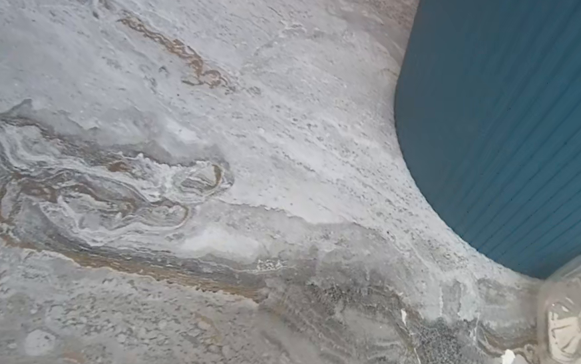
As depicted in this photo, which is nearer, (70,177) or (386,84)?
(70,177)

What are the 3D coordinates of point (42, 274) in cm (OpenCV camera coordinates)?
(-10.2, 4.0, 22.0)

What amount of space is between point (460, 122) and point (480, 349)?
111 millimetres

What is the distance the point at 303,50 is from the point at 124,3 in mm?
99

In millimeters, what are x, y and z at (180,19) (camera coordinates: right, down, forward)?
(-58, -84, 307)

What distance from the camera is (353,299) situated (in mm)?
223

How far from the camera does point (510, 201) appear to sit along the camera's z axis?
7.98 inches

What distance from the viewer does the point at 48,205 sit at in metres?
0.237

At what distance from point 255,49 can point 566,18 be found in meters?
0.193

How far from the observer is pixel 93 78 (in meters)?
0.277

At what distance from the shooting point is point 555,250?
8.23 inches

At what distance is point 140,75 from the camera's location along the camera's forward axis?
28.2 centimetres

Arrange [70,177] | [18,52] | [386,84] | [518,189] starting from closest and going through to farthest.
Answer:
[518,189] < [70,177] < [18,52] < [386,84]

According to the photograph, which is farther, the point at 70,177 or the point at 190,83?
the point at 190,83

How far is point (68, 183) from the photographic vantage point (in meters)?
0.243

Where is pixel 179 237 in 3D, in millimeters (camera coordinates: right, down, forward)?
(-50, 27, 234)

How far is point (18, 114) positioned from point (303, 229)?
14.1cm

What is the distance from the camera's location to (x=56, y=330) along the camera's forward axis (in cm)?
20.8

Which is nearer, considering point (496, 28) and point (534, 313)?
point (496, 28)

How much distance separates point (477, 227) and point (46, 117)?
0.728ft

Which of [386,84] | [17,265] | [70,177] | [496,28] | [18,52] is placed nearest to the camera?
[496,28]

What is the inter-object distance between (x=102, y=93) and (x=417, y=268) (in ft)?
0.602

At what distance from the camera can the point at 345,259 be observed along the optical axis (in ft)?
0.770
